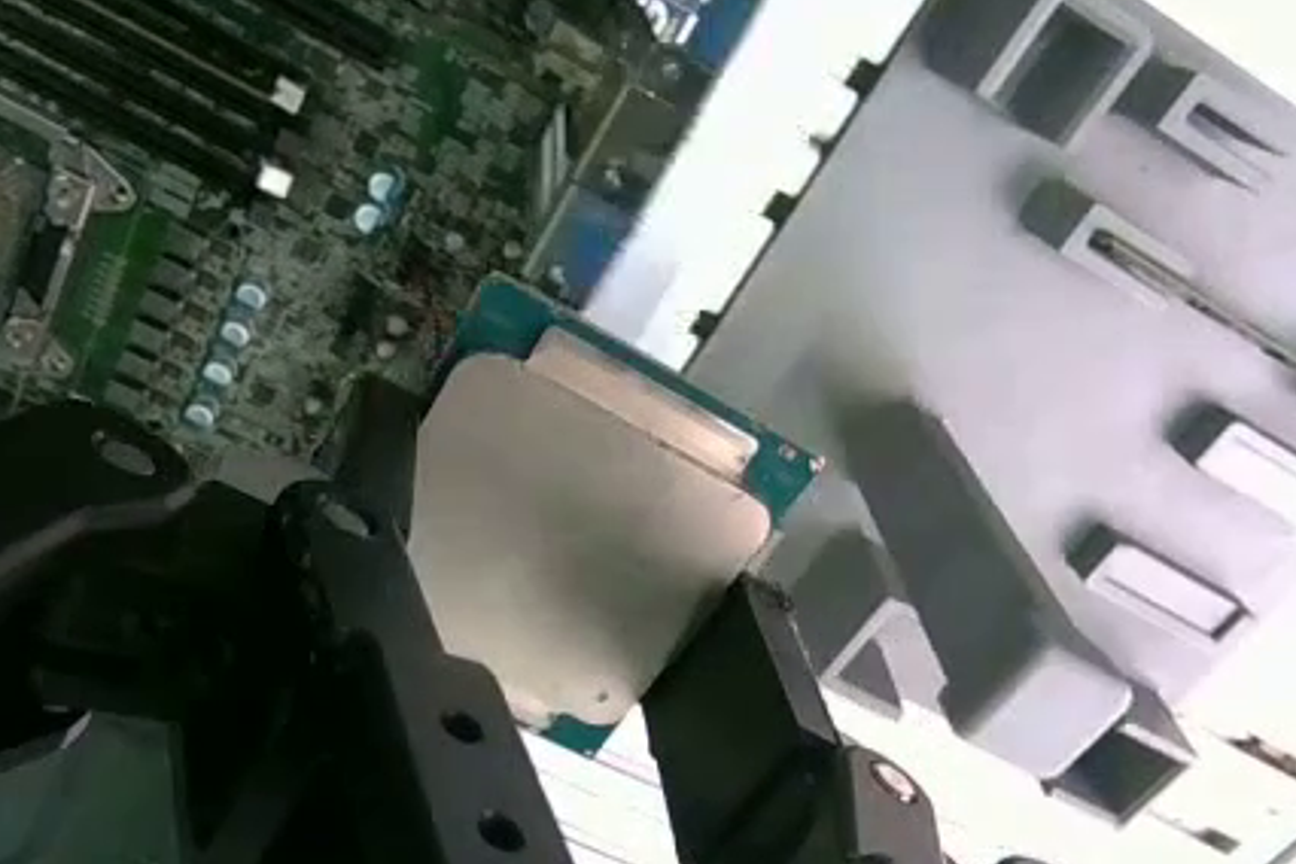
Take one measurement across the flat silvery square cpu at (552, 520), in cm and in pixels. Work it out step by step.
True span ~ 4.1 cm
Opposite edges: (417, 439), (707, 613)
Apparent span = sqrt((707 - 417)**2 + (613 - 439)**2) = 338 px
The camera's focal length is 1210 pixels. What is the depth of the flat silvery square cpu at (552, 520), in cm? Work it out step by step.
Depth = focal length * true span / apparent span = 1210 * 4.1 / 338 = 14.7 cm
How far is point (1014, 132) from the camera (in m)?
0.326
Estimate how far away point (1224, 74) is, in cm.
31.0
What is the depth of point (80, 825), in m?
0.307
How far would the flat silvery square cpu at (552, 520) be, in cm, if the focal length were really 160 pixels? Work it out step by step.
Depth = focal length * true span / apparent span = 160 * 4.1 / 338 = 1.9 cm
